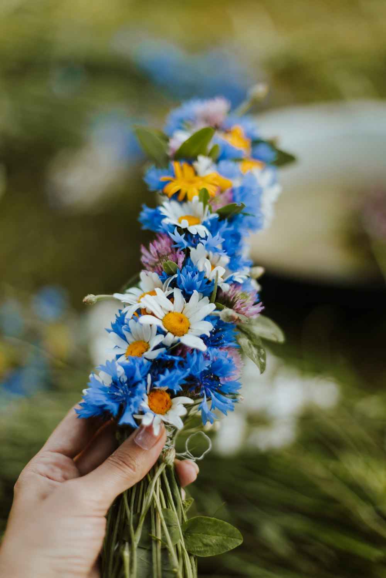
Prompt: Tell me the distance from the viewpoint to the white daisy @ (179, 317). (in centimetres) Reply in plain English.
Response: The white daisy @ (179, 317) sits about 34.5 cm away.

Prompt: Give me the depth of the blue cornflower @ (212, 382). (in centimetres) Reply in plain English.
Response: About 34.3 cm.

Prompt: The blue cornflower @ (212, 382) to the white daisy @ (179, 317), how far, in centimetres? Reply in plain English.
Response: About 4.2 cm apart.

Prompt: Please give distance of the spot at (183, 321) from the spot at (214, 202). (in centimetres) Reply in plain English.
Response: Somewhere around 9.7 cm.

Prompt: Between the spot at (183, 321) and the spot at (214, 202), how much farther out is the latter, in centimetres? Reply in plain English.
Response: The spot at (214, 202) is farther by 5.5 cm.

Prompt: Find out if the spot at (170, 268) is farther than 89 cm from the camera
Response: no

